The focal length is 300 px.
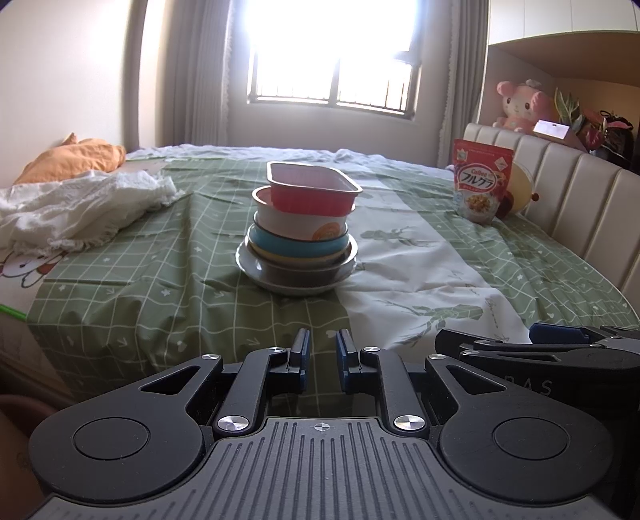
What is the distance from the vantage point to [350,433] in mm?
58

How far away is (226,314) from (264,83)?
245.0 centimetres

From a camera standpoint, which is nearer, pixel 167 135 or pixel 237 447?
pixel 237 447

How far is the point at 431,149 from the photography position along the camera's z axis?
2.342 meters

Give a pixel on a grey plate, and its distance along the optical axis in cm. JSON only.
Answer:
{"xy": [298, 286], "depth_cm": 40.5}

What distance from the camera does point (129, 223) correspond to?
56.4 centimetres

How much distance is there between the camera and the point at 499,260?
579 millimetres

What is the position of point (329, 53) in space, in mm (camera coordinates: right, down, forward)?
(81, -1763, 2067)

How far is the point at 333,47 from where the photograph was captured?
2.032 m

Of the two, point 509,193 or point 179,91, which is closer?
point 509,193

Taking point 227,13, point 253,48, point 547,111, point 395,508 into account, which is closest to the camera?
point 395,508

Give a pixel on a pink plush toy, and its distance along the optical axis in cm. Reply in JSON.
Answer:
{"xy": [520, 104], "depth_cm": 123.3}

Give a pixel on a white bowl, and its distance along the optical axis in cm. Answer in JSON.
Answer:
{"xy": [301, 224], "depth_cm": 38.2}

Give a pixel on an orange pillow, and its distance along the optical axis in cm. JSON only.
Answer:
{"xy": [76, 158], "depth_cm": 80.3}

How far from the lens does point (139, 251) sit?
1.563 feet

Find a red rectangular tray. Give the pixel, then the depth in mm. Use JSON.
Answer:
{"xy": [312, 191], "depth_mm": 360}

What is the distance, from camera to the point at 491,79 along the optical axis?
132.3 cm

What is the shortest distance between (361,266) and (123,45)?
192.1 cm

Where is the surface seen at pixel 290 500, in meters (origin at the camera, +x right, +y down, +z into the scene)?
(-0.005, 0.041, 0.039)

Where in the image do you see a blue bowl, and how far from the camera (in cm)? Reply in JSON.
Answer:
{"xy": [298, 245], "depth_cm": 39.4}

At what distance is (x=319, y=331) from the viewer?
0.356 m

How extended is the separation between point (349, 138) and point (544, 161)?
174.5 cm

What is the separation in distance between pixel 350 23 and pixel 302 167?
2.364 m
